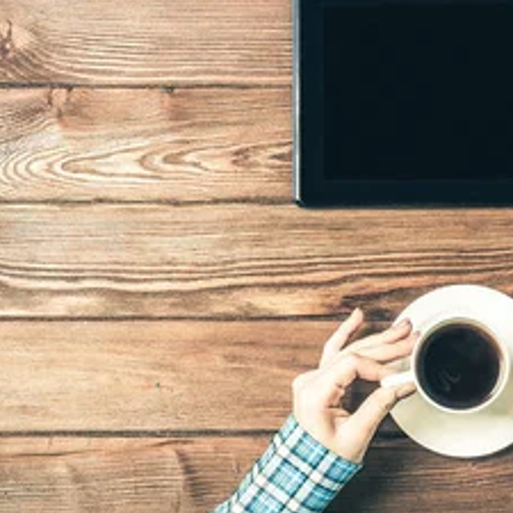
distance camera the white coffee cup About 966mm.
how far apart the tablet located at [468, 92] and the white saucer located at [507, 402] About 233mm.
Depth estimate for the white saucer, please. About 1007mm.
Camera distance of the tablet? About 1025mm.
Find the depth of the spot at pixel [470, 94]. About 1025mm.
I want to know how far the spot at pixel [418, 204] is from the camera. About 1030mm.
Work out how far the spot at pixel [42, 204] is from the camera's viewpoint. About 1039mm.
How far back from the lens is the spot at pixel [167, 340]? About 1033mm.
